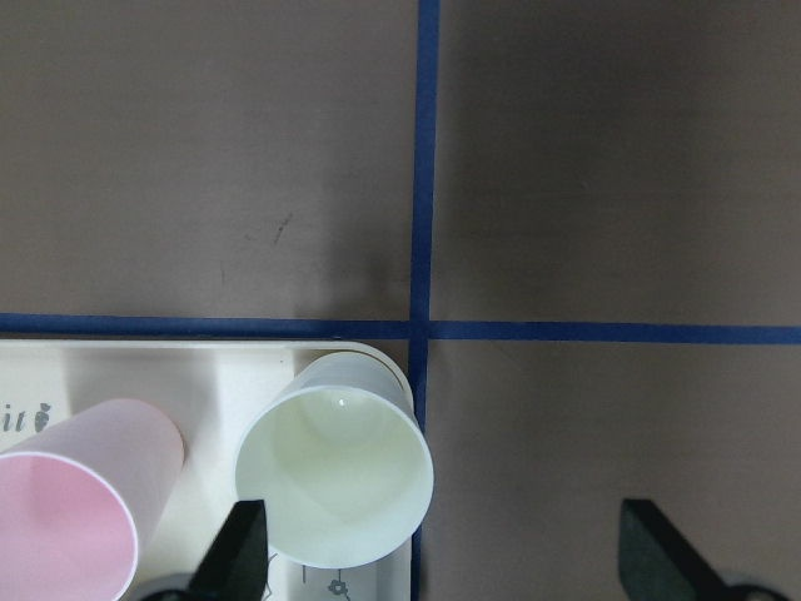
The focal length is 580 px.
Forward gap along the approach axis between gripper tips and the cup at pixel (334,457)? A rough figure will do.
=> 0.14 meters
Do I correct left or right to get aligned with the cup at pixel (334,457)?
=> left
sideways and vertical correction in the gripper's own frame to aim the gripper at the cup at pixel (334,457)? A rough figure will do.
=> left 0.05 meters, down 0.04 meters
